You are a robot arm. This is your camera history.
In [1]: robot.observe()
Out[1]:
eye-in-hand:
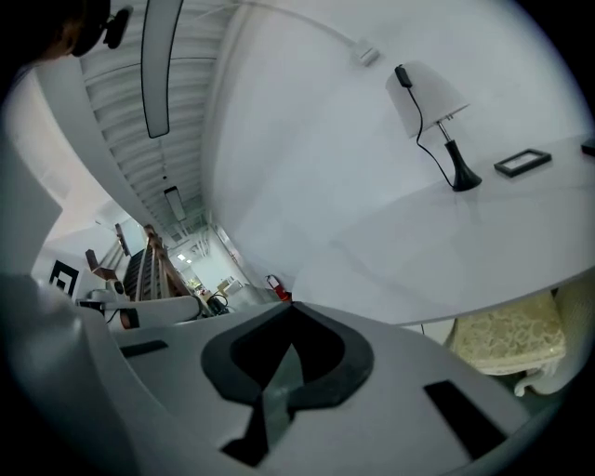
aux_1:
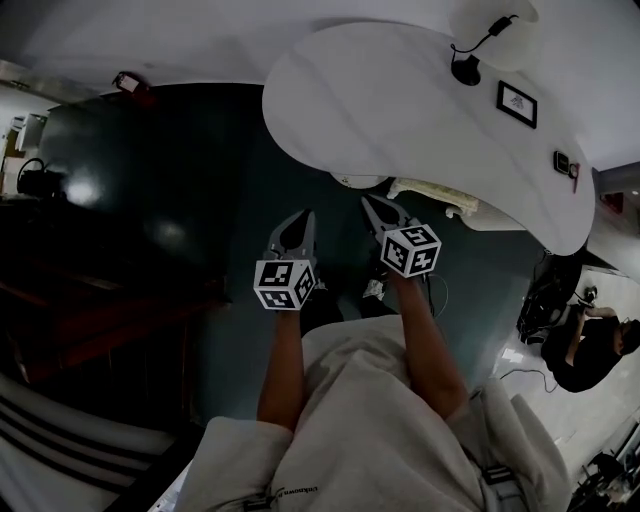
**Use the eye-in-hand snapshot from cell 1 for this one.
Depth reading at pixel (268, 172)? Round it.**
The camera sees pixel (268, 172) at a depth of 103cm.

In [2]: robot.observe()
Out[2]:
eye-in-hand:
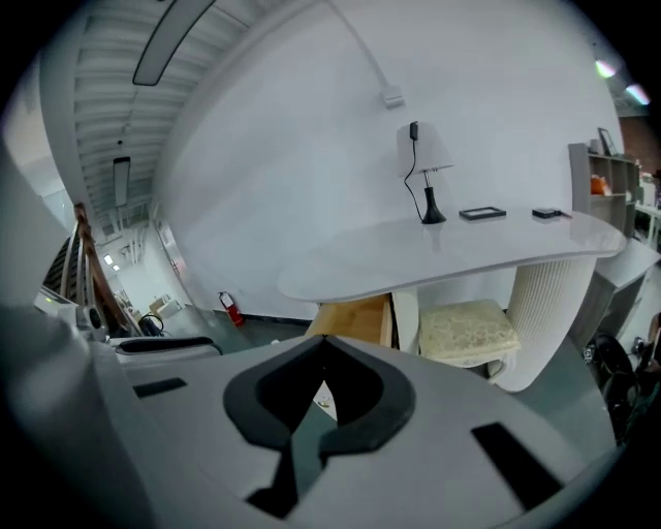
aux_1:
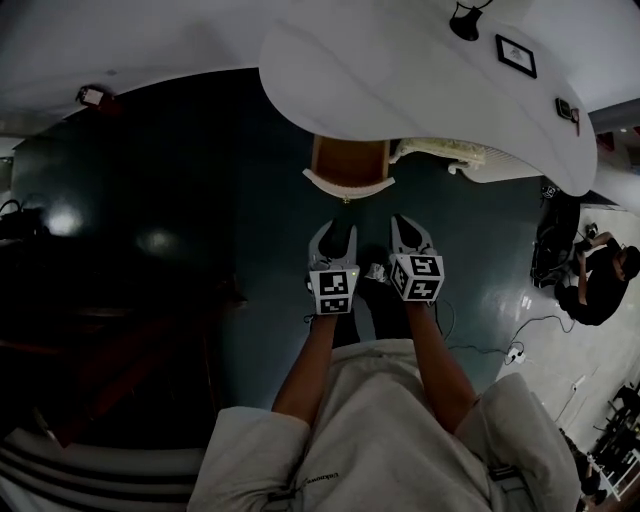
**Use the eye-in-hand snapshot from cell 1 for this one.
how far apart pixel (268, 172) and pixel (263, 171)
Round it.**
The distance of pixel (268, 172) from pixel (263, 171) is about 6cm.

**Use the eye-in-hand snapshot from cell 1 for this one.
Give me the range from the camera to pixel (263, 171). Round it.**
In camera coordinates, pixel (263, 171) has a depth of 106cm.

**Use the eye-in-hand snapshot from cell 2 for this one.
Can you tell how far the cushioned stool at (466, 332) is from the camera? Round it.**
The depth of the cushioned stool at (466, 332) is 41cm.

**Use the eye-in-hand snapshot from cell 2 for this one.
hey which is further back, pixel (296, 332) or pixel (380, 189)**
Given pixel (296, 332) and pixel (380, 189), the farther one from the lens is pixel (296, 332).

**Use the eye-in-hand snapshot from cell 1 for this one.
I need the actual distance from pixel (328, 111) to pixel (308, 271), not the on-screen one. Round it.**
The estimated distance from pixel (308, 271) to pixel (328, 111) is 73cm.

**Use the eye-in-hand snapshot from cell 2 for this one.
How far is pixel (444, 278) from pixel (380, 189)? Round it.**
A string stretched from pixel (444, 278) to pixel (380, 189) would measure 61cm.

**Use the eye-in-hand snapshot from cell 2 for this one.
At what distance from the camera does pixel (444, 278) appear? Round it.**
Pixel (444, 278) lies at roughly 26cm from the camera.

